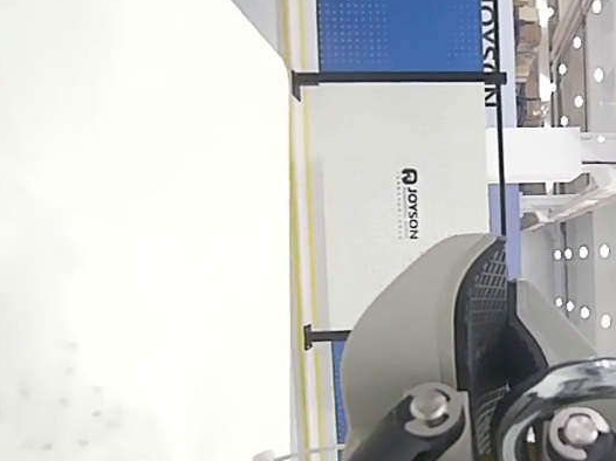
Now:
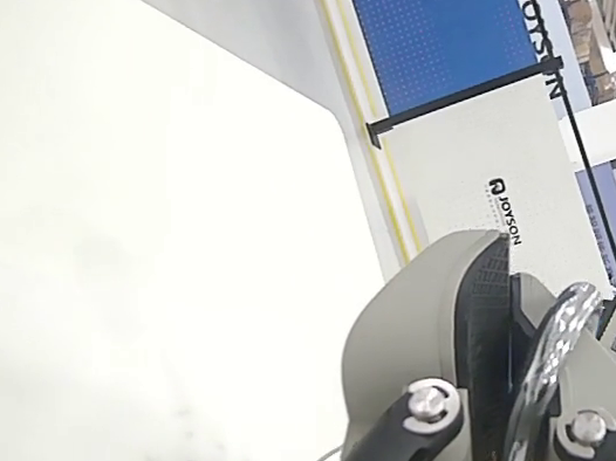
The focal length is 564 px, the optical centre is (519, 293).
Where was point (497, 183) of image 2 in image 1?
[410, 172]
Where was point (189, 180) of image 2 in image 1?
[135, 97]
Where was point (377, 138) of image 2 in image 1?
[299, 90]
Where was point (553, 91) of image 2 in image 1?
[488, 100]
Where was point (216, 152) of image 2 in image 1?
[168, 74]
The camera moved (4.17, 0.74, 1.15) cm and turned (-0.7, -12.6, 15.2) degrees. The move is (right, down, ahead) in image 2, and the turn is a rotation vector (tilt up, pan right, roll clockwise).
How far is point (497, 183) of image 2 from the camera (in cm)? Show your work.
In image 1: (410, 172)
Lens distortion: small
Without the rotation = (410, 172) rotated by (0.7, 12.6, -15.2) degrees = (506, 184)
Shift in x = 506 - 497 = 9 px, too small to triangulate
Estimated depth ~ 293.6 cm
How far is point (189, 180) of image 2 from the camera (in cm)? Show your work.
In image 1: (135, 97)
Lens distortion: too large to triangulate
Estimated depth ~ 39.2 cm
